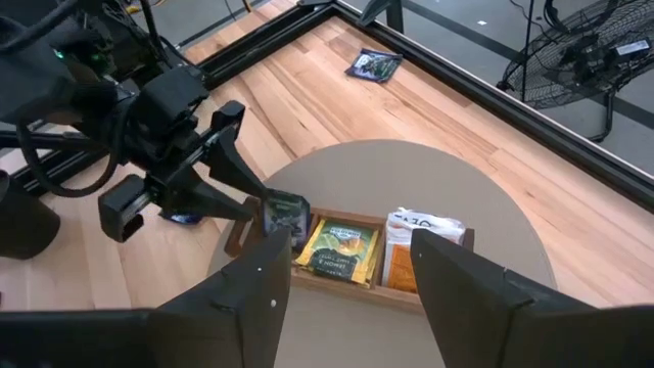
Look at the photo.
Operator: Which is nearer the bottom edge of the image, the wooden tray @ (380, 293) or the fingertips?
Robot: the wooden tray @ (380, 293)
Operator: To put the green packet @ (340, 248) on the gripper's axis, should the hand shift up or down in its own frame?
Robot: down
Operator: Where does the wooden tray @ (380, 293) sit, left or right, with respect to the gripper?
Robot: right
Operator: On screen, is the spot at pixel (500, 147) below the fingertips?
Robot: no
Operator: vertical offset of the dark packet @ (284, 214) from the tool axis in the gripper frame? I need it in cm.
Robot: 9.3 centimeters down
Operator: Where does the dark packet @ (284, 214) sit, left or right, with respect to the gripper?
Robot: left
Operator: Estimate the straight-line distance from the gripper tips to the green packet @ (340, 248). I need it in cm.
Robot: approximately 21.9 centimeters
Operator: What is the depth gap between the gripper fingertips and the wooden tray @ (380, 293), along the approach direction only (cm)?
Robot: approximately 15.2 centimeters
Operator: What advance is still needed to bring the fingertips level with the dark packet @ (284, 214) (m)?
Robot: approximately 0.217 meters
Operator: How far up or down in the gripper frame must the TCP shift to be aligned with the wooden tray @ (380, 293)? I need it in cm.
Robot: 14.2 centimeters down
